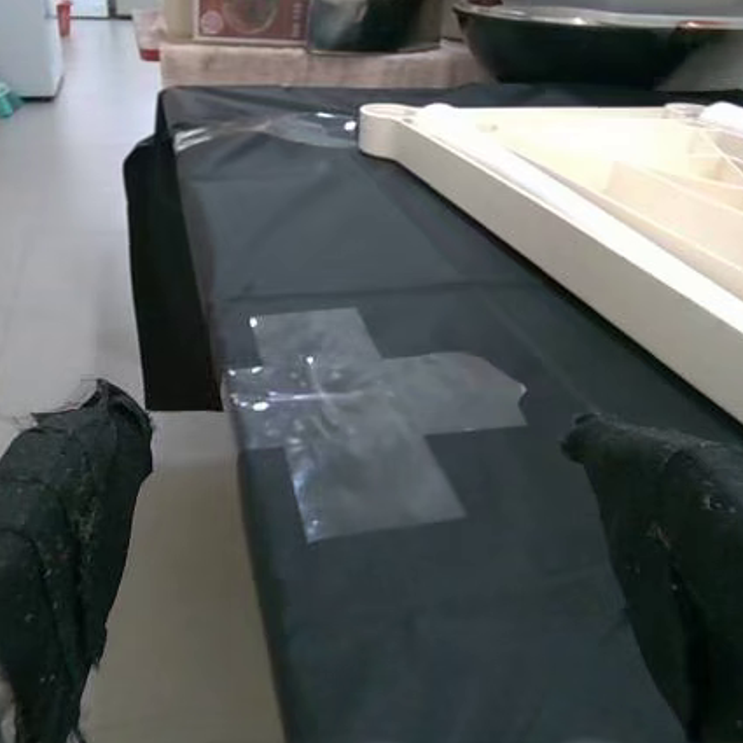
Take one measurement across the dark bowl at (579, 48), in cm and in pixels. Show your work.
True size: about 29.1 cm
Opposite edges: (466, 39), (686, 57)
Apparent size = sqrt((686 - 466)^2 + (57 - 39)^2) = 221 px
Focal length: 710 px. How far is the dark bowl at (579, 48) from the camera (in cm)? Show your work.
Depth = focal length * true size / apparent size = 710 * 29.1 / 221 = 93.5 cm
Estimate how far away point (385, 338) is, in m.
0.342
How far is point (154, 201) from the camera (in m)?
0.886
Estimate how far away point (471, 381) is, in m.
0.313
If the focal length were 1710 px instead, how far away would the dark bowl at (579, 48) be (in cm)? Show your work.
Depth = focal length * true size / apparent size = 1710 * 29.1 / 221 = 225.2 cm
